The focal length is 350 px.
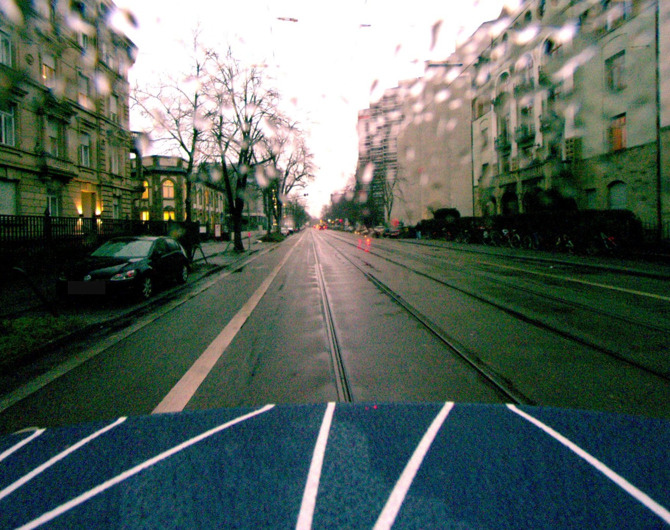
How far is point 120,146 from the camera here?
25.7 metres

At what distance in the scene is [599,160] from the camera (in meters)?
20.5

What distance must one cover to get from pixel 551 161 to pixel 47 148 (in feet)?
97.7

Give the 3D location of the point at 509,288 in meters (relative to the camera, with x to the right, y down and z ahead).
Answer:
(4.27, 0.55, 8.68)

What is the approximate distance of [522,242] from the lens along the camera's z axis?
18901mm

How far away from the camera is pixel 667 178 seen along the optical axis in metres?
16.5

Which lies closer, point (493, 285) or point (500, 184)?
point (493, 285)

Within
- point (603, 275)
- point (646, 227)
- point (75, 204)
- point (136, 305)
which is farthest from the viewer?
point (75, 204)

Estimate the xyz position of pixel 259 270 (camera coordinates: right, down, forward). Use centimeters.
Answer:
(-296, 20, 1375)

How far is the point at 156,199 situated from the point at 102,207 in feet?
48.0

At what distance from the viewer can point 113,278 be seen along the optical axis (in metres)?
7.43

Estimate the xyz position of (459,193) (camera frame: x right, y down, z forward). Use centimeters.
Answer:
(1540, -896, 4257)

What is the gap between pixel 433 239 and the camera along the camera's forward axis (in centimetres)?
3173

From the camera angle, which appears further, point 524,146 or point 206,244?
point 206,244

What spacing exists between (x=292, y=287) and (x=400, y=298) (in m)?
3.21

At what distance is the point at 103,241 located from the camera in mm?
14693

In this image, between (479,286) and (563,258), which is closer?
(479,286)

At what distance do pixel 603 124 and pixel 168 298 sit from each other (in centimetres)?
2463

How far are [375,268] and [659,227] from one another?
15.4 meters

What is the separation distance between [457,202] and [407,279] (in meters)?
35.9

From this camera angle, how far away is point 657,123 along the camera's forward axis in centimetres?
1676

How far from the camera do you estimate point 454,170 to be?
139 feet

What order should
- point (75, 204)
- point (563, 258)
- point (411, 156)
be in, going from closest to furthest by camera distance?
point (563, 258) → point (75, 204) → point (411, 156)
